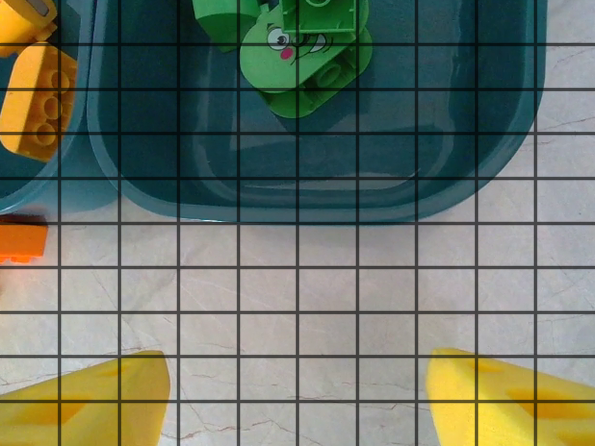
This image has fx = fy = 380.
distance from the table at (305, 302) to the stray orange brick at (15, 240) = 169 millimetres
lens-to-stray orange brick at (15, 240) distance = 211 millimetres
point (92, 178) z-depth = 173 millimetres
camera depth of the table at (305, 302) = 188 millimetres
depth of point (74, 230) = 226 millimetres
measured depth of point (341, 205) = 186 millimetres
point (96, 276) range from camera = 219 millimetres
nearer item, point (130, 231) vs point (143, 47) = point (143, 47)
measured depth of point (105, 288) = 216 millimetres
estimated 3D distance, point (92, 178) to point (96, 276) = 73 millimetres
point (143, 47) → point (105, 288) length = 133 millimetres
